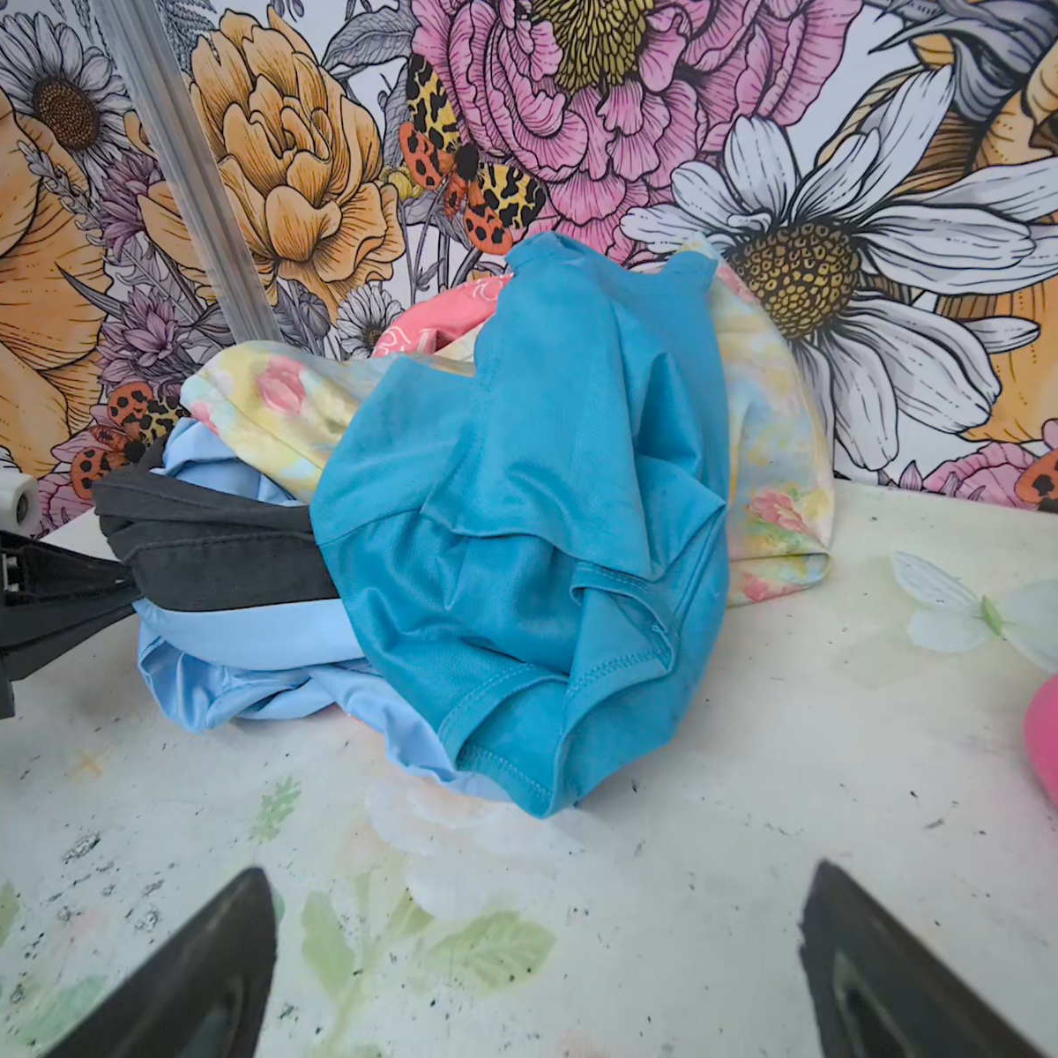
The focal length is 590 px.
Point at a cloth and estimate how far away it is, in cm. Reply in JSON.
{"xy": [522, 531], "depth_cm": 26.7}
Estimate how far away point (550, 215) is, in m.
0.507
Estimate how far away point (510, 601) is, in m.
0.266
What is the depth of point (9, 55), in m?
0.528
